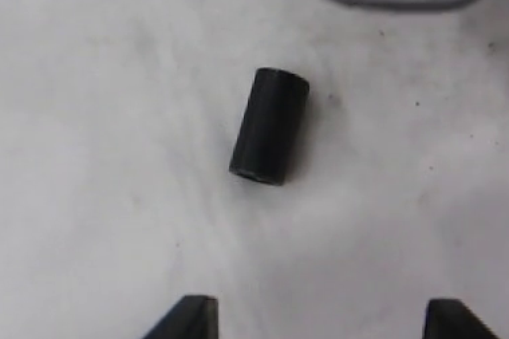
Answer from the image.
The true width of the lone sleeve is 1.8 cm.
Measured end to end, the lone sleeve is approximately 3.5 cm.
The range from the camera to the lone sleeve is 19.7 cm.
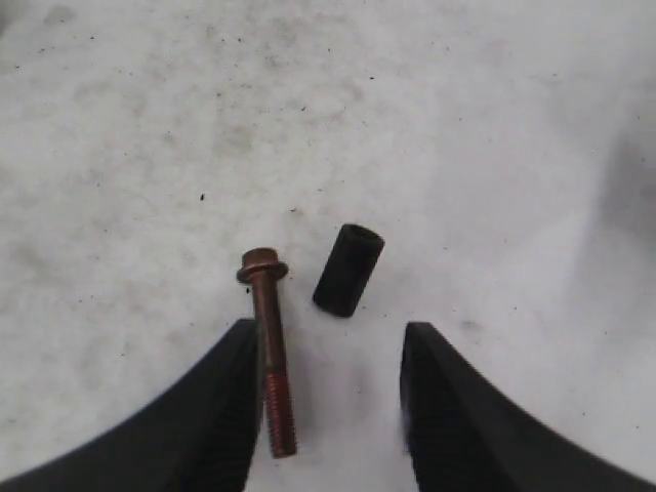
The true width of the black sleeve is 1.8 cm.
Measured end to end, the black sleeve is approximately 3.8 cm.
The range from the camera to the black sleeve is 19.5 cm.
